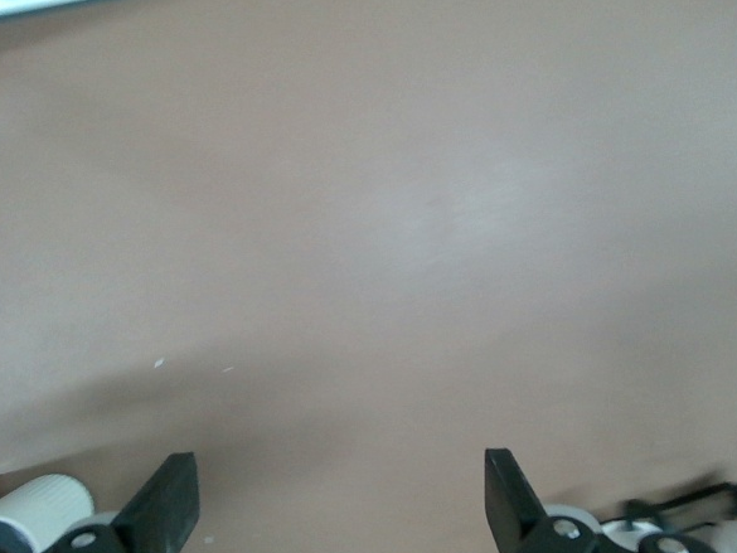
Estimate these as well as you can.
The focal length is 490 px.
Operator: I'm checking: the spot at pixel column 726, row 184 further than 85 centimetres from the camera? (Y/N)
Robot: N
Operator: Range to the spot at pixel column 542, row 379? A rough figure will do. Say it as you would aloud.
Robot: Fifty-two centimetres
Operator: Find the distance between the spot at pixel column 679, row 22 and the camera. A rough figure will do. Say it as you would aloud.
Robot: Fifty-three centimetres
Operator: I want to know how far the spot at pixel column 658, row 242 is from the camera. A rough figure will do. Say it as you would aloud.
Robot: Fifty-three centimetres
Operator: Can you tell how far the spot at pixel column 423, row 413 is from the camera? A rough figure will do. Say it as you would aloud.
Robot: Fifty centimetres
Operator: Please determine how far apart the spot at pixel column 658, row 242 and the spot at pixel column 726, row 184 are. A rough figure will do. Say it as you would aloud.
Robot: Ten centimetres
Operator: depth of the spot at pixel column 347, row 171
A rough figure will do. Say it as you would aloud.
Robot: Fifty centimetres
